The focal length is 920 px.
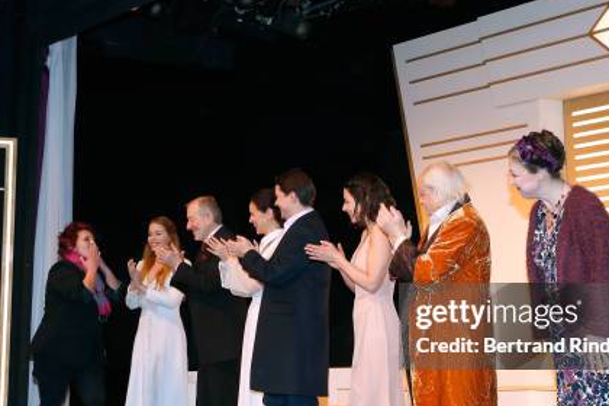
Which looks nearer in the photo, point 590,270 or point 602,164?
point 590,270

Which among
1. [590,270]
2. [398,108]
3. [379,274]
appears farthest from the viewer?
[398,108]

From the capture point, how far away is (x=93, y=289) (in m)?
5.00

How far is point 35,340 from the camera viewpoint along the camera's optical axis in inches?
195

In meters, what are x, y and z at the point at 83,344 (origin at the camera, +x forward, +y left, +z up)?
(4.97, 1.19, -0.76)

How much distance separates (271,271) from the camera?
161 inches

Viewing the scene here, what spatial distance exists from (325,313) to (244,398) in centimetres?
92

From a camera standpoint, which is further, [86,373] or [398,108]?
[398,108]

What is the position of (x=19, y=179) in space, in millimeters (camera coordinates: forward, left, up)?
(6535, 2004, 167)

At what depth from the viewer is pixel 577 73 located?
20.0 feet

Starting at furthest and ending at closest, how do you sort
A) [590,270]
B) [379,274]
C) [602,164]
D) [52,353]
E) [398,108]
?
[398,108] > [602,164] > [52,353] > [379,274] > [590,270]

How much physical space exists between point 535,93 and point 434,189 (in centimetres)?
315

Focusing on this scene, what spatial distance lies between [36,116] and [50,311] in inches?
79.9

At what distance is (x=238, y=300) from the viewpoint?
17.3 feet

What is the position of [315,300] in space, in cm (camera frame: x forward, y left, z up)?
(422, -5, -45)

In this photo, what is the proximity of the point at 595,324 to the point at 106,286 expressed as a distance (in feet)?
11.9

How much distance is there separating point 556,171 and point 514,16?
358cm

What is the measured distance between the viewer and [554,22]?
623cm

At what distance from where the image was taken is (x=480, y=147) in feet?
22.0

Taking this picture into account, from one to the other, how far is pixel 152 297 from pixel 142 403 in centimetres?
61

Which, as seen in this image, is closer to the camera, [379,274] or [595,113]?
[379,274]

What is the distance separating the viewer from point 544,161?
3.16m

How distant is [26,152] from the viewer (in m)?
6.52
